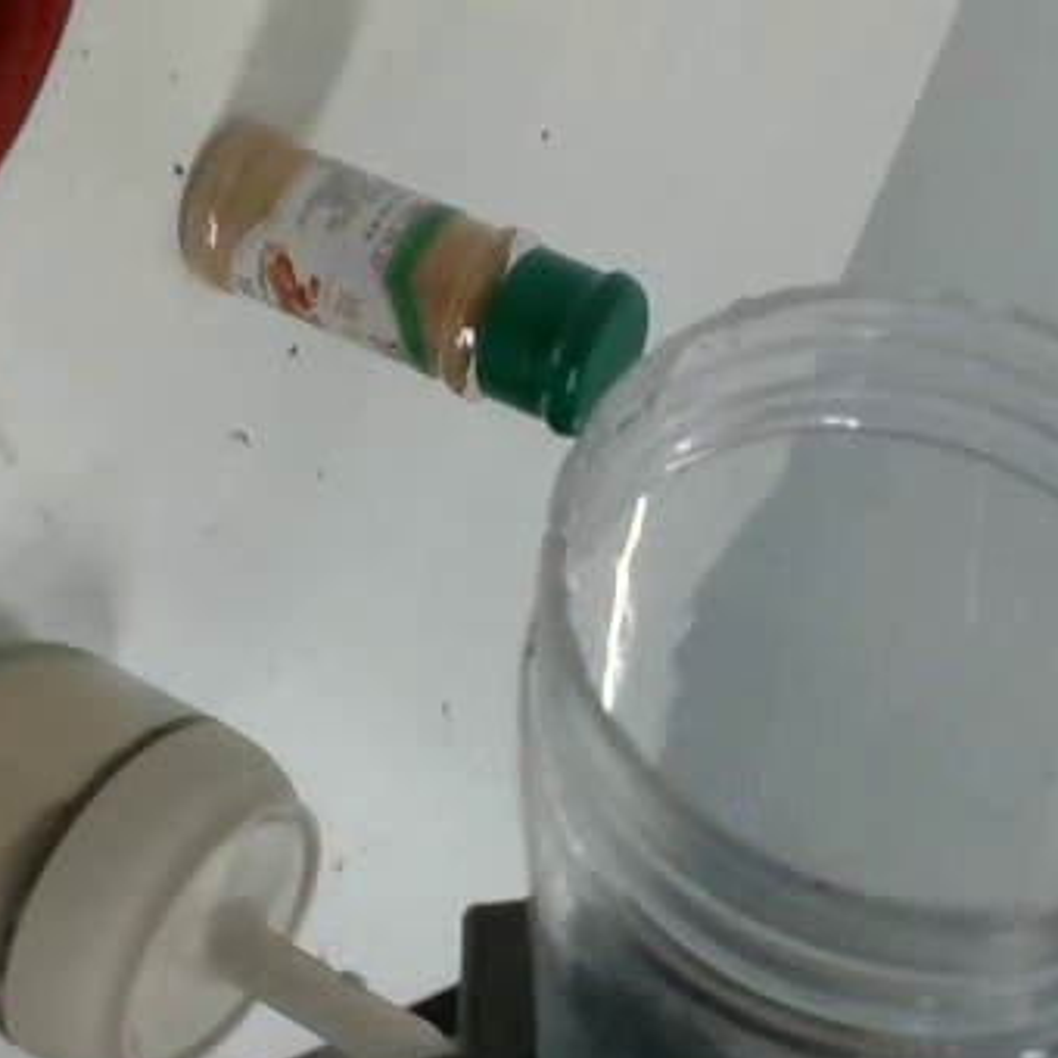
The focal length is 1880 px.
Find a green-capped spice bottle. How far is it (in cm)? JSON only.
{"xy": [284, 225], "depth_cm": 40.5}
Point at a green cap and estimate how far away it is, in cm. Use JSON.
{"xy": [567, 325], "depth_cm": 38.1}
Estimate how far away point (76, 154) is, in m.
0.376
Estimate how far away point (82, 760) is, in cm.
38.8
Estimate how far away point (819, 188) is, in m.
0.782
